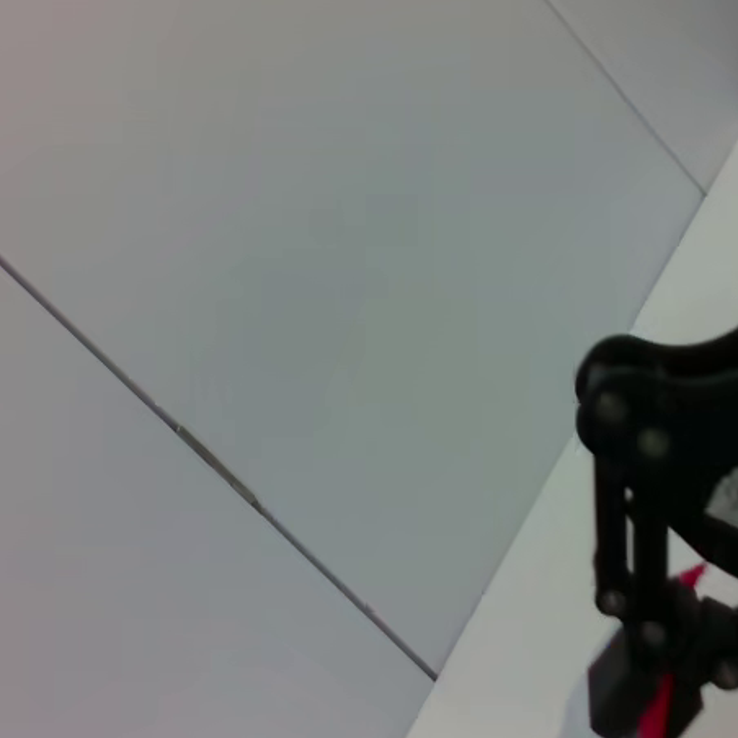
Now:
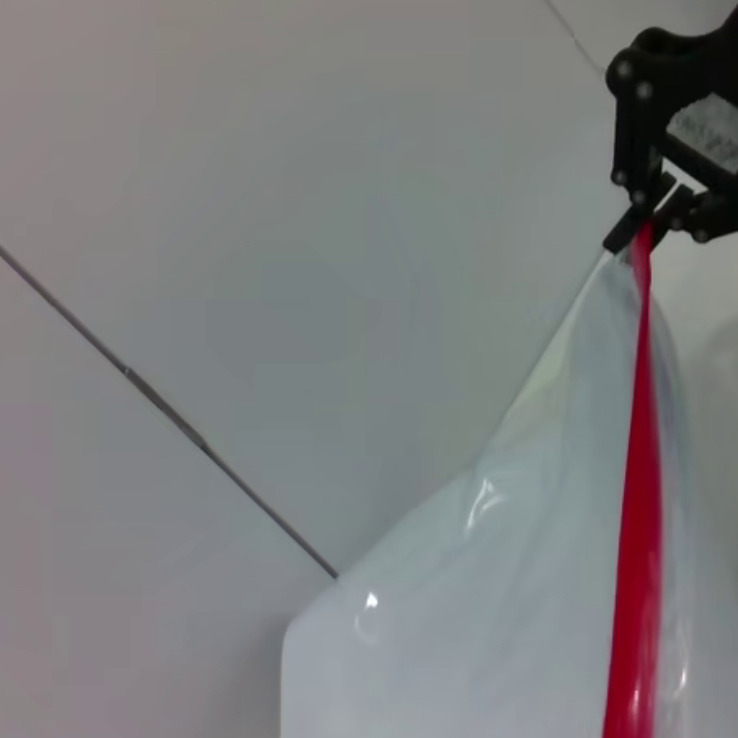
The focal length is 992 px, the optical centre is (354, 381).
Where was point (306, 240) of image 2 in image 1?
[349, 302]
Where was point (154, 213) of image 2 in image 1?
[198, 280]
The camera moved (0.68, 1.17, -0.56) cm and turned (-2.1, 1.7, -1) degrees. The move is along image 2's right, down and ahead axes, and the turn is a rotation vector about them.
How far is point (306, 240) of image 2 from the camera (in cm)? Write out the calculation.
Same point in image 1: (349, 302)
Lens distortion: small
With the camera's turn undone = (349, 302) rotated by (2.1, -1.7, 1) degrees = (321, 265)
Disparity in y = 265 − 240 = 25 px
Pixels from centre = 265 − 381 = -116 px
Depth = (focal length × move down − pixels from centre × move ahead) ÷ disparity = (992 × 1.17 − (-116) × (-0.56)) ÷ 25 = (1160.64 − 64.96) ÷ 25 = 1095.68 ÷ 25 = 43.8 cm
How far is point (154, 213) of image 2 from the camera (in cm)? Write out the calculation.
Same point in image 1: (198, 280)
Lens distortion: small
With the camera's turn undone = (198, 280) rotated by (2.1, -1.7, 1) degrees = (169, 239)
Disparity in y = 239 − 213 = 26 px
Pixels from centre = 239 − 381 = -142 px
Depth = (focal length × move down − pixels from centre × move ahead) ÷ disparity = (992 × 1.17 − (-142) × (-0.56)) ÷ 26 = (1160.64 − 79.52) ÷ 26 = 1081.12 ÷ 26 = 41.6 cm
